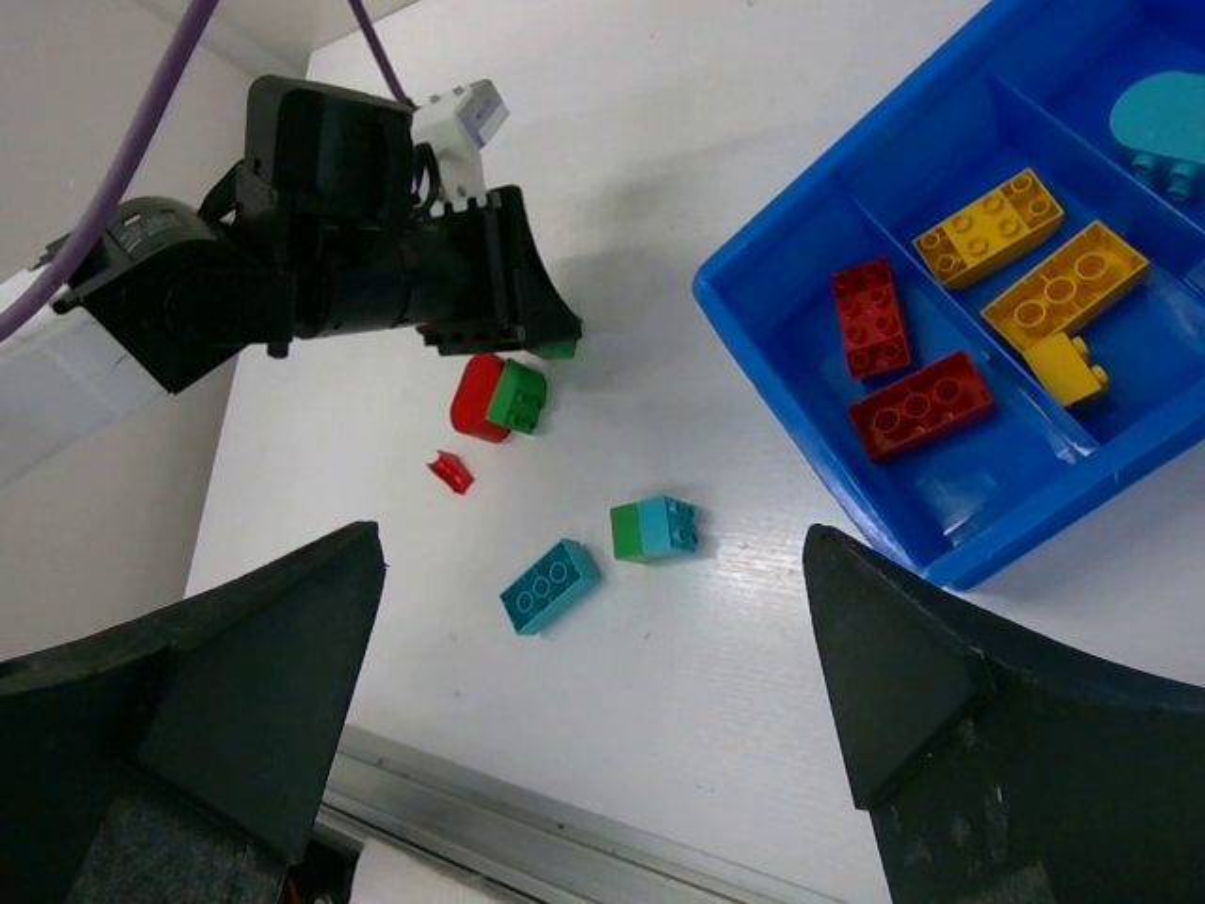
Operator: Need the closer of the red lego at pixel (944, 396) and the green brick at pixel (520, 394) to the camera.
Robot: The red lego.
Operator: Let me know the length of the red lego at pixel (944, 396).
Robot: 63 mm.
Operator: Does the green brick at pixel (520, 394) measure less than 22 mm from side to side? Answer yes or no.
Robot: No.
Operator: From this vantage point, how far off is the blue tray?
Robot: 363 mm.
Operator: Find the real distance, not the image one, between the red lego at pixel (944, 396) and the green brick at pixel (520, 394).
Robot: 276 mm.
